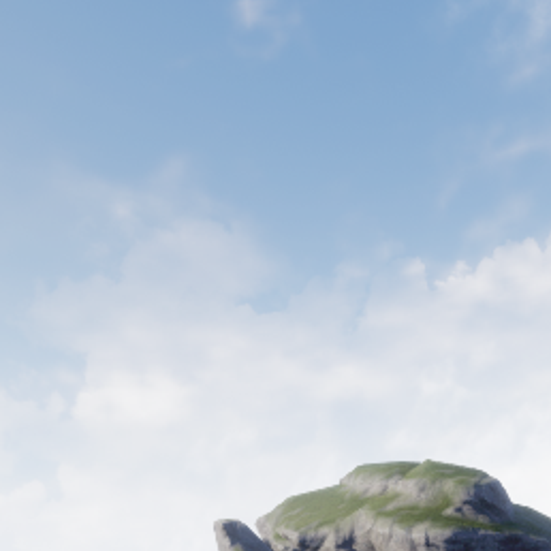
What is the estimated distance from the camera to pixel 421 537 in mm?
59564

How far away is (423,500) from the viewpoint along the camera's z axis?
67173 millimetres

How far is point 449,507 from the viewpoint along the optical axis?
6434 centimetres

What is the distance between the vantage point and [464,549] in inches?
2254

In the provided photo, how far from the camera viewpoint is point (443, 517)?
204ft

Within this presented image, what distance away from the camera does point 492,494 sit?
65101 millimetres
